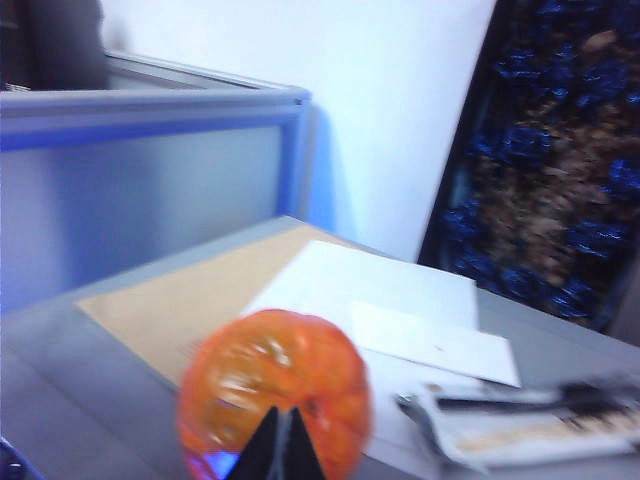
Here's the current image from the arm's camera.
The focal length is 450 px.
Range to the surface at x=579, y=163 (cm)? The estimated depth of the surface at x=579, y=163 from the camera is 48.6 centimeters.
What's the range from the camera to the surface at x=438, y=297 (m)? The z-distance from the camera to the surface at x=438, y=297 is 0.363 meters.
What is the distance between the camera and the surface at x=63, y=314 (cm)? In this image, the depth of the surface at x=63, y=314 is roughly 28.2 centimeters.
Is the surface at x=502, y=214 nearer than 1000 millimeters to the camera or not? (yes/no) yes
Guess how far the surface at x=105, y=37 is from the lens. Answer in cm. The distance between the lens and the surface at x=105, y=37 is 103.9 centimeters.
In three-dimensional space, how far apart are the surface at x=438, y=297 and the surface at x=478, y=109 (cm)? The straight-line distance between the surface at x=438, y=297 and the surface at x=478, y=109 is 26.4 centimeters.
